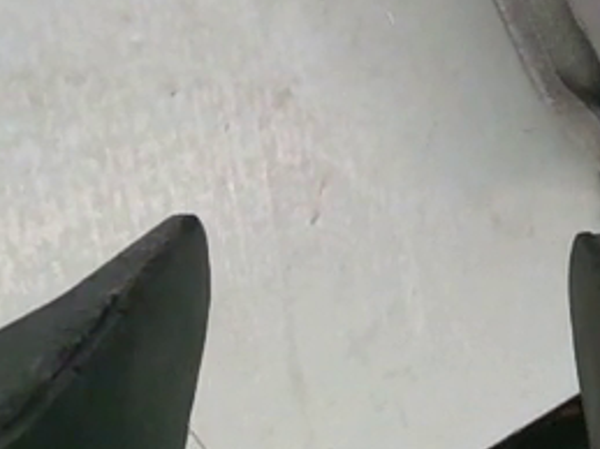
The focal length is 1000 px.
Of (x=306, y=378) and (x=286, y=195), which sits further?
(x=306, y=378)

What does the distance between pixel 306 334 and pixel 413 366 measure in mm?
45

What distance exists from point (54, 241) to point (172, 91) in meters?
0.043

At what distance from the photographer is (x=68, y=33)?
0.707ft

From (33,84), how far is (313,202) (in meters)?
0.083

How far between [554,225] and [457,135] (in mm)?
60

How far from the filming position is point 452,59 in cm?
27.5

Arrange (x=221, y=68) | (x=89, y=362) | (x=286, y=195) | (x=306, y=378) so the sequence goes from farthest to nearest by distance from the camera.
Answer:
(x=306, y=378), (x=286, y=195), (x=221, y=68), (x=89, y=362)

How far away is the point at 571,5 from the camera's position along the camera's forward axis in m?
0.292

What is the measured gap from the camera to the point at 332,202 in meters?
0.270

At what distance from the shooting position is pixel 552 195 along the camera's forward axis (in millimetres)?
318

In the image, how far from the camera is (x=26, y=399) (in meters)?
0.088

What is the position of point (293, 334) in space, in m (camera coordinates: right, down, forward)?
(-0.001, 0.030, 0.280)

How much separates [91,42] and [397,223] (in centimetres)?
10.7

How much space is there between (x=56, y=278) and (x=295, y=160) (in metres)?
0.066

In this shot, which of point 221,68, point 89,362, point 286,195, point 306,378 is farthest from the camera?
point 306,378

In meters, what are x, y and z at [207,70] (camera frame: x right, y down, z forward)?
(-0.021, -0.037, 0.236)

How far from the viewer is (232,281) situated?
26.2cm

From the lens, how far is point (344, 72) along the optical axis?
25.7cm

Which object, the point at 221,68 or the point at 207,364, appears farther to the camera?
the point at 207,364

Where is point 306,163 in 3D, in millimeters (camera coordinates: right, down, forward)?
(2, -16, 261)

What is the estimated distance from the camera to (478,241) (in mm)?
307
